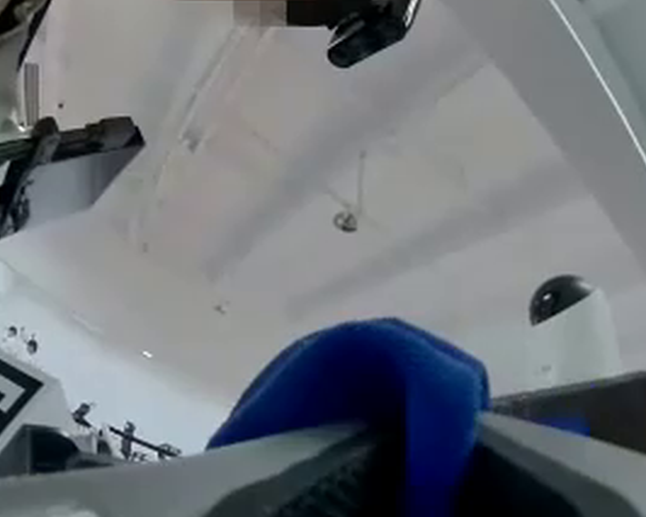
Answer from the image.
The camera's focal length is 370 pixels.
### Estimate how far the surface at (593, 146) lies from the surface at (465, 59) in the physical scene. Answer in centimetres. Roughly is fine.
162 cm

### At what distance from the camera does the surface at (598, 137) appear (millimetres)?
828 mm

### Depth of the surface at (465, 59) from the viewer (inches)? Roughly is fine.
83 in

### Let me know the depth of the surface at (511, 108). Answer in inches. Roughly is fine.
89 in

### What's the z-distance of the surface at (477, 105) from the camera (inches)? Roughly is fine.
92 in

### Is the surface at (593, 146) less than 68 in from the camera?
Yes

